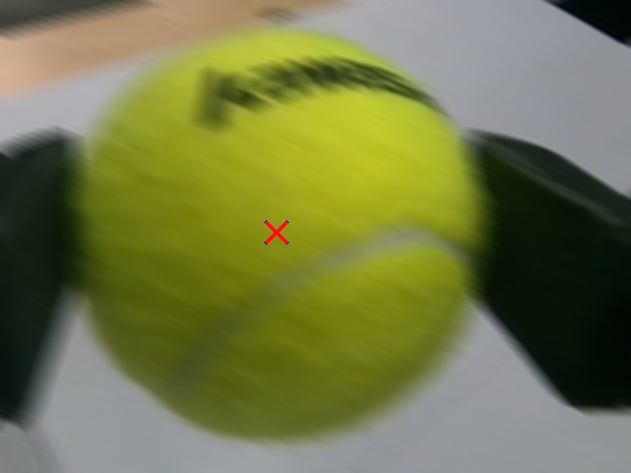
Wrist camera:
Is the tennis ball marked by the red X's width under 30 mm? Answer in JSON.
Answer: {"answer": false}
